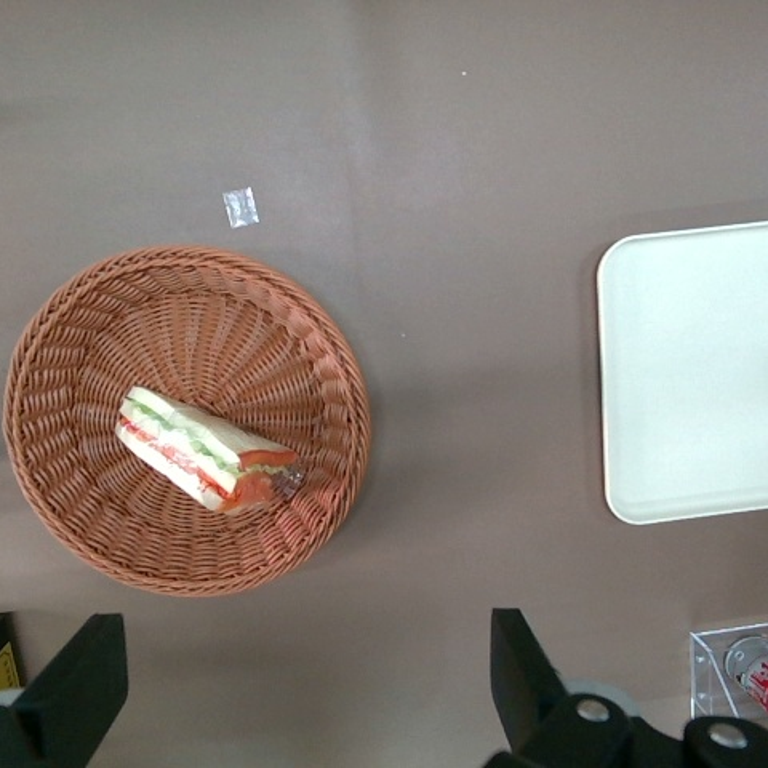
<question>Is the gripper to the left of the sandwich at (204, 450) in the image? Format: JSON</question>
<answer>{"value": false}</answer>
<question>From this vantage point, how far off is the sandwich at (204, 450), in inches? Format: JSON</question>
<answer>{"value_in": 18.1}</answer>
